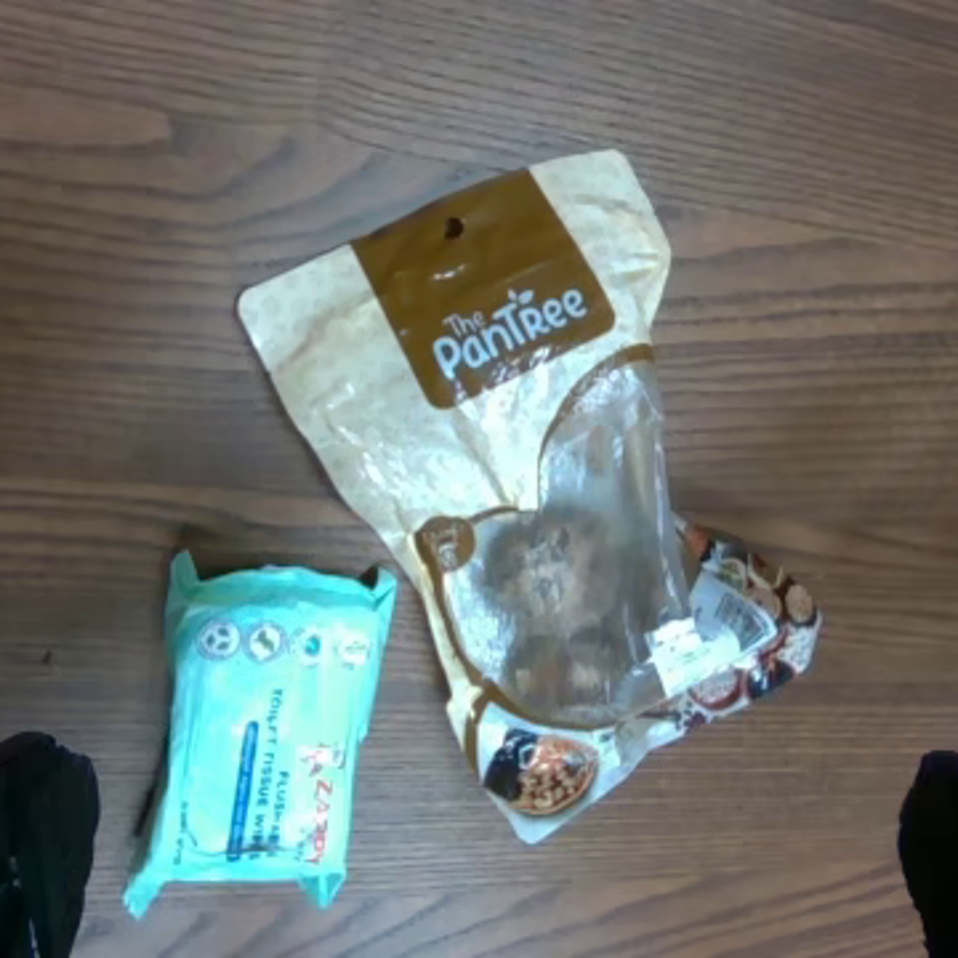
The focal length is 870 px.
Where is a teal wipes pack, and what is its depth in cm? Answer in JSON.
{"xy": [278, 629], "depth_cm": 29.3}
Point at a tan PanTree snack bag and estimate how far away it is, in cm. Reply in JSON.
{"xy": [453, 341], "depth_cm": 28.5}
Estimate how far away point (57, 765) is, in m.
0.094
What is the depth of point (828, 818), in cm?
40.1
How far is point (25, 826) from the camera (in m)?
0.087
